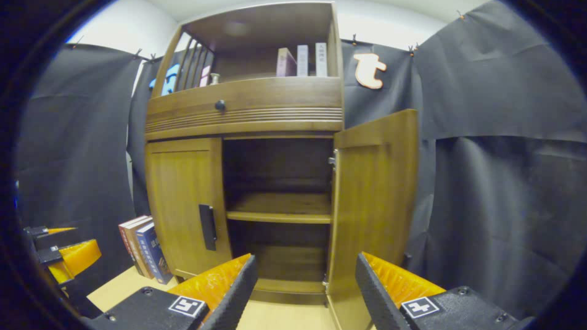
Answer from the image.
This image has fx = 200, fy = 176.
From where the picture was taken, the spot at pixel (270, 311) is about 464 mm away.
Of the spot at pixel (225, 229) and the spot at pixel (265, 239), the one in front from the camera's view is the spot at pixel (225, 229).
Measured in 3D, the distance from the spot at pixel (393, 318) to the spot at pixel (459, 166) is 896 mm.
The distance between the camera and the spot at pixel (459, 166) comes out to 636 mm.
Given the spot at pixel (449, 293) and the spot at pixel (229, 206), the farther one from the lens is the spot at pixel (229, 206).
